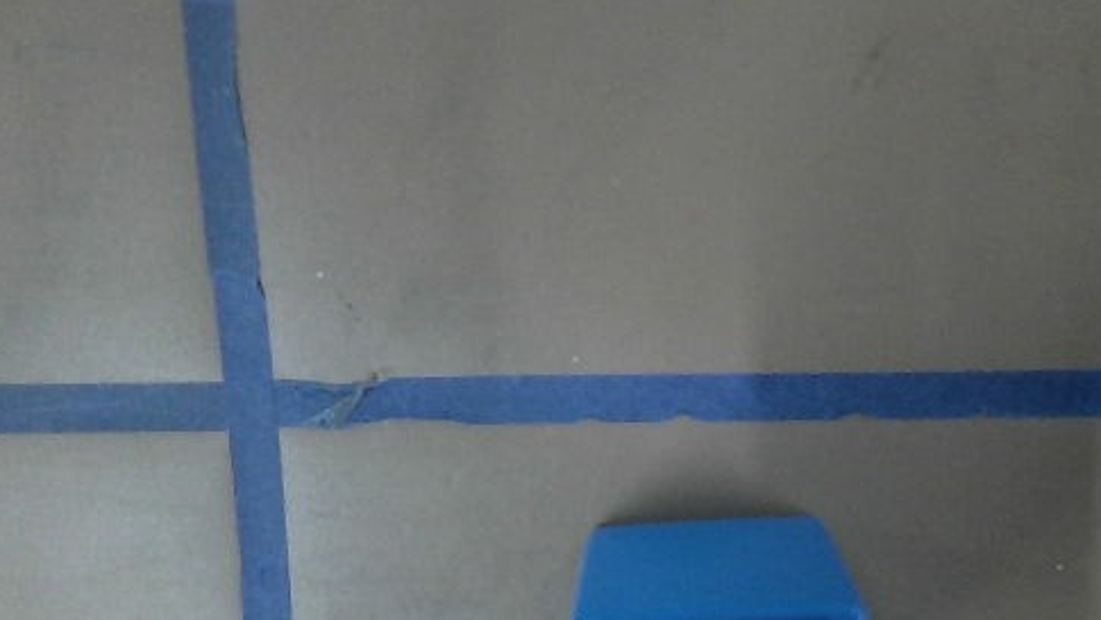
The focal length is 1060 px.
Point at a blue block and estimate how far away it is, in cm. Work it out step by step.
Location: (732, 577)
Opposite edges: (583, 568), (856, 594)
Span in the image = sqrt((856 - 583)**2 + (594 - 568)**2) = 274 px
Actual span ~ 5.2 cm
Distance = focal length * actual span / span in the image = 1060 * 5.2 / 274 = 20.1 cm
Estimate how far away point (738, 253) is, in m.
0.208
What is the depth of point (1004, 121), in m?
0.203
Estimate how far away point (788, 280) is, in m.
0.209
